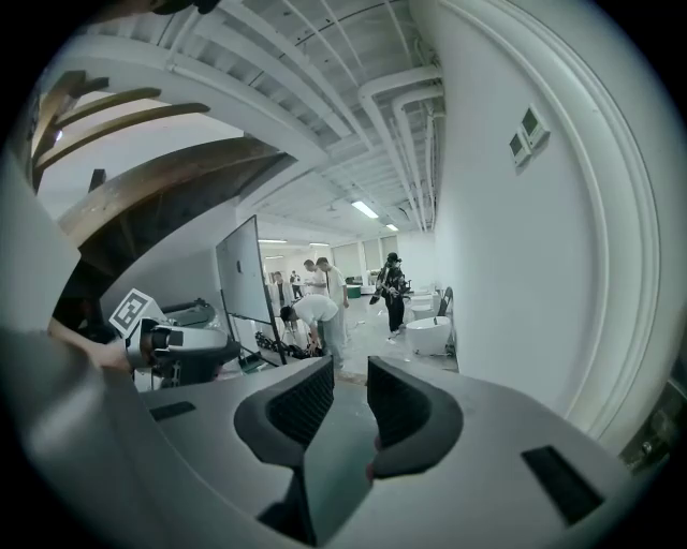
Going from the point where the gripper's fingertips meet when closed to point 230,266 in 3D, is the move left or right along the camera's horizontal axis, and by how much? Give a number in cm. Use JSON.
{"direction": "left", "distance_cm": 127.6}

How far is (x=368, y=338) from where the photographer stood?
3092 millimetres

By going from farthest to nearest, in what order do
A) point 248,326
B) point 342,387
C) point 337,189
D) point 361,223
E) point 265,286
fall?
point 361,223 → point 337,189 → point 248,326 → point 342,387 → point 265,286

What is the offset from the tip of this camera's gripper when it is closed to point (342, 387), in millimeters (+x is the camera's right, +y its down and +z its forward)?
(-29, 1103, 1379)

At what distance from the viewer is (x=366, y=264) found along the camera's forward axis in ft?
14.47

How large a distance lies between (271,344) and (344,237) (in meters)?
3.04

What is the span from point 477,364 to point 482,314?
1.386 ft

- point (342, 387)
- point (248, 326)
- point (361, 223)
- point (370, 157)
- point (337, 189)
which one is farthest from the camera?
point (361, 223)

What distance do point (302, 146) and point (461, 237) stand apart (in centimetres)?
178.4

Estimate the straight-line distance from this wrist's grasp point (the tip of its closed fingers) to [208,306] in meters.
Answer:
1.16

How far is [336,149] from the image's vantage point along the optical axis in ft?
4.56

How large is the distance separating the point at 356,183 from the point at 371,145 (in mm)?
974

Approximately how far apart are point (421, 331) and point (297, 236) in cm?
365.2

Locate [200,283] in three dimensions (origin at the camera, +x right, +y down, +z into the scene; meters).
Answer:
(-1.839, 0.094, 1.631)

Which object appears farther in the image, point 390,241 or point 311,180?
point 390,241

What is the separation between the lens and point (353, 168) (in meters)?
2.04

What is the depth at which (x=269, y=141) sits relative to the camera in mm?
1059

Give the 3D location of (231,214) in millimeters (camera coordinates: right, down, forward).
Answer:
(-1739, -927, 2064)

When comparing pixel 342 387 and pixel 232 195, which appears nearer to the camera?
pixel 342 387

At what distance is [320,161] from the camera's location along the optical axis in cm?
150.8

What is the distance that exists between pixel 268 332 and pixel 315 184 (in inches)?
105.34

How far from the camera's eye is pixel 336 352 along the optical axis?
2.31m

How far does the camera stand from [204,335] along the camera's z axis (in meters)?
0.15

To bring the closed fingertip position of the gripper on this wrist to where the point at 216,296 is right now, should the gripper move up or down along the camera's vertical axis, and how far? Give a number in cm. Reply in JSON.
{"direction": "down", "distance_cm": 21.8}

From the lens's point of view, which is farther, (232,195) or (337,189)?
(337,189)

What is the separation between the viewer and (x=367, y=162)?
1918 mm

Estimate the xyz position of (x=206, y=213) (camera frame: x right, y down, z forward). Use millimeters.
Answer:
(-1878, -838, 1700)
